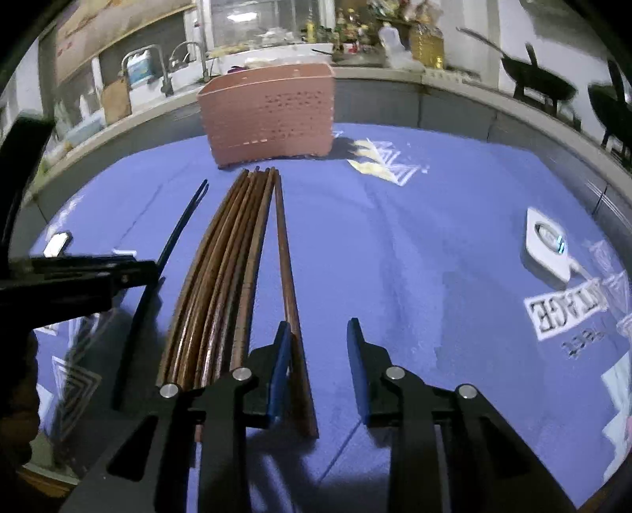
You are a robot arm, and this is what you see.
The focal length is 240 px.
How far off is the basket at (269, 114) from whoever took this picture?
Depth: 22.9 centimetres.
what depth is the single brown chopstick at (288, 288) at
Approximately 15.0 centimetres.
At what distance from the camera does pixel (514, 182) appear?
Its depth is about 24.7 centimetres.
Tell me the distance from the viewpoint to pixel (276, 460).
8.9 centimetres, roughly.
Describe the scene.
A dark gripper with blue-tipped jaws reaches over a table covered in a blue-purple cloth with white printed patterns. Several brown sticks, a dark stick, a pink basket and a small white device lie on the cloth. Behind it is a kitchen counter with a sink, bottles and dark pans.
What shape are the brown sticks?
Long, thin and straight
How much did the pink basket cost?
The photo doesn't show its price, so I can't tell.
